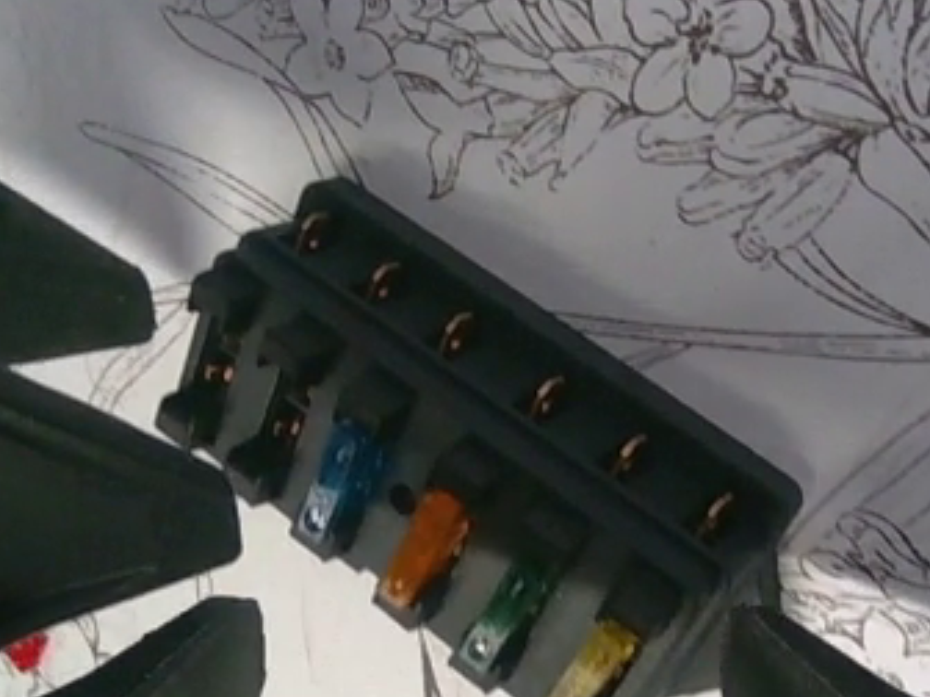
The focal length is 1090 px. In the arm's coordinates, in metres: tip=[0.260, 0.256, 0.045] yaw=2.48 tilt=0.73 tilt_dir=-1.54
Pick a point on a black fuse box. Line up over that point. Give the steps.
Black fuse box: pixel (538, 510)
Going straight down, the gripper lands at: (489, 610)
Error right in the picture ~ 0.005 m
Error up in the picture ~ 0.014 m
Picture right, in the arm's axes = (cos(yaw), sin(yaw)) = (cos(2.48), sin(2.48)) = (-0.789, 0.614)
Picture up, in the arm's axes = (-sin(yaw), cos(yaw)) = (-0.614, -0.789)
Move = error right * picture right + error up * picture up = 0.005 * (-0.789, 0.614) + 0.014 * (-0.614, -0.789) = (-0.013, -0.008) m
Target = tip + move = (0.260, 0.256) + (-0.013, -0.008) = (0.247, 0.248) m
Length of the move = sqrt((-0.013)**2 + (-0.008)**2) = 0.015 m
Lined up to begin with (within 0.02 m)? 0.015 < 0.02, so yes
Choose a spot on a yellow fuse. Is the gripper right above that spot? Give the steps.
Yellow fuse: pixel (613, 643)
Going straight down, the gripper lands at: (489, 610)
Error right in the picture ~ 0.019 m
Error up in the picture ~ 0.000 m
Picture right, in the arm's axes = (cos(yaw), sin(yaw)) = (cos(2.48), sin(2.48)) = (-0.789, 0.614)
Picture up, in the arm's axes = (-sin(yaw), cos(yaw)) = (-0.614, -0.789)
Move = error right * picture right + error up * picture up = 0.019 * (-0.789, 0.614) + 0.000 * (-0.614, -0.789) = (-0.015, 0.012) m
Target = tip + move = (0.260, 0.256) + (-0.015, 0.012) = (0.245, 0.268) m
Length of the move = sqrt((-0.015)**2 + 0.012**2) = 0.019 m
Lined up (within 0.02 m)? 0.019 < 0.02, so yes
